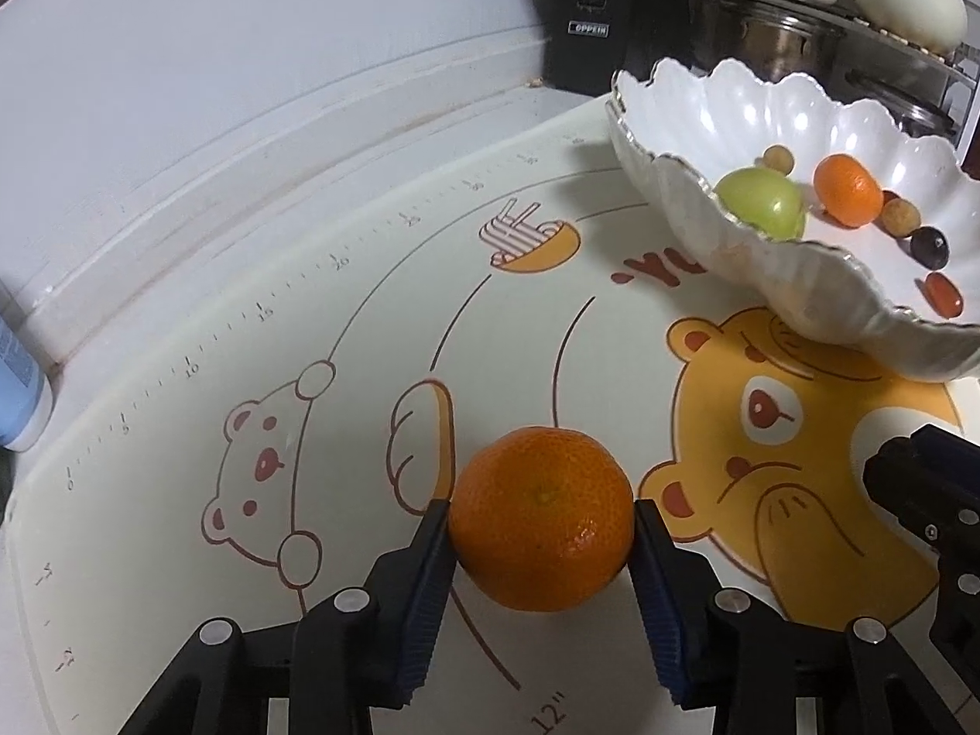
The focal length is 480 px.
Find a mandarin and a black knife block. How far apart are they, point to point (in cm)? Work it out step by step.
Mandarin: pixel (539, 519), depth ≈ 9.5 cm
Black knife block: pixel (630, 25), depth ≈ 32.2 cm
Difference in the image plane ≈ 35.4 cm
Depth difference = 32.2 - 9.5 = 22.7 cm
Distance = √(difference in the image plane² + depth difference²) = √(35.4² + 22.7²) = 42.1 cm
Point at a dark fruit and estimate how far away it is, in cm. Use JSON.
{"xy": [926, 242], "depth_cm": 21.0}
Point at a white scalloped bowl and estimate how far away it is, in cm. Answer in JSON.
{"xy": [849, 288], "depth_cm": 12.2}
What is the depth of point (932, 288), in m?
0.195
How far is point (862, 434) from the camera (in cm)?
16.2
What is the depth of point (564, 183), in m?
0.276
